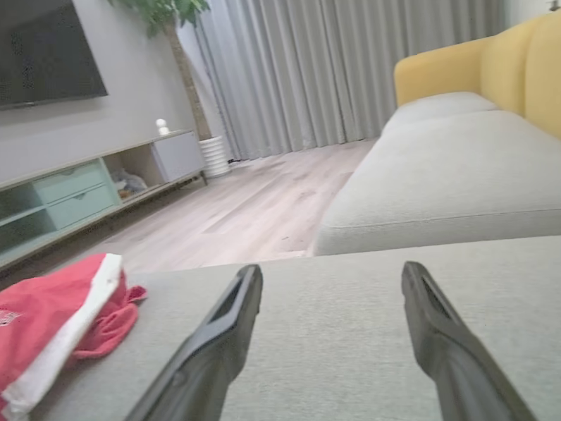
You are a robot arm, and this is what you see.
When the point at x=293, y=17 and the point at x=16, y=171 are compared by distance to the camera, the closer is the point at x=16, y=171.
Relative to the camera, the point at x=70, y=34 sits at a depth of 8.2 ft.
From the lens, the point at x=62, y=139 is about 8.1 ft away.
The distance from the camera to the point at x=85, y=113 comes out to 8.6 ft.
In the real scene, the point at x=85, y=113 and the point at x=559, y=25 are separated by 8.9 ft, point to point.
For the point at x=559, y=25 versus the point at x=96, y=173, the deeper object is the point at x=96, y=173.
